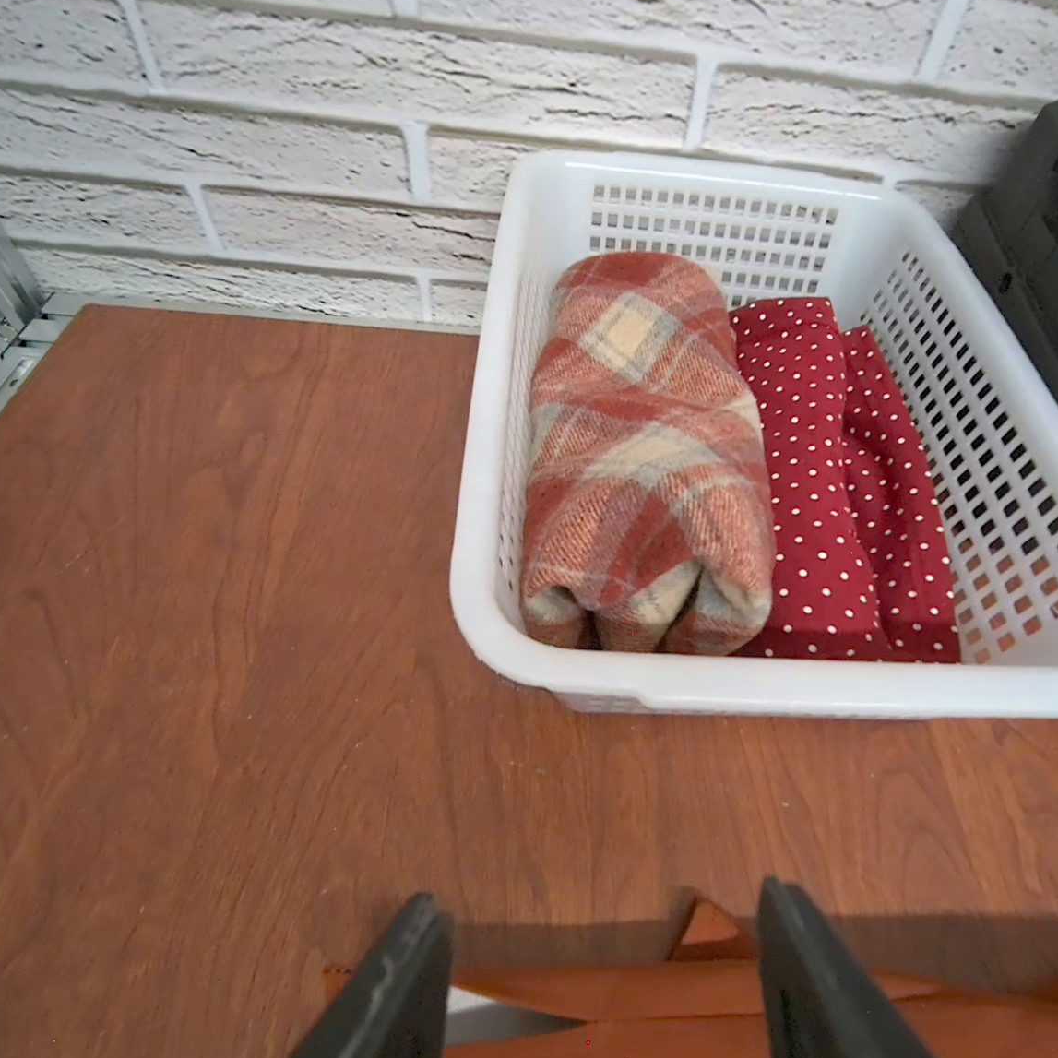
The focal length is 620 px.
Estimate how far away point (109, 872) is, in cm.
24.6
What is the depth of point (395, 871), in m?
0.25
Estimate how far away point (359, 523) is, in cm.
35.4
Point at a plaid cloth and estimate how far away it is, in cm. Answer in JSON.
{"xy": [651, 552], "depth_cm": 23.5}
